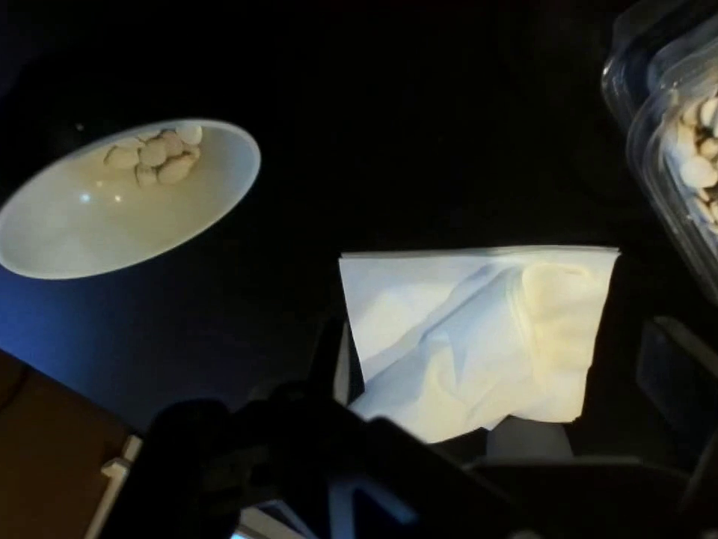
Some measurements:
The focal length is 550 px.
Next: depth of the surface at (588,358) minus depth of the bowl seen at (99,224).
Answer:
With the bowl seen at (99,224) set to zero depth, the surface at (588,358) sits at 7.6 centimeters.
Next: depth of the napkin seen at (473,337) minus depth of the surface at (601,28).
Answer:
With the surface at (601,28) set to zero depth, the napkin seen at (473,337) sits at 14.2 centimeters.
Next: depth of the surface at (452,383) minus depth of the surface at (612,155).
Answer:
With the surface at (612,155) set to zero depth, the surface at (452,383) sits at 12.3 centimeters.
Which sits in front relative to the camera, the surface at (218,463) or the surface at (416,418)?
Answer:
The nearer to the camera, of the surface at (218,463) and the surface at (416,418), is the surface at (218,463).
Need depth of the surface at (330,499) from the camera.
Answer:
Relative to the camera, the surface at (330,499) sits at a depth of 9.9 centimeters.
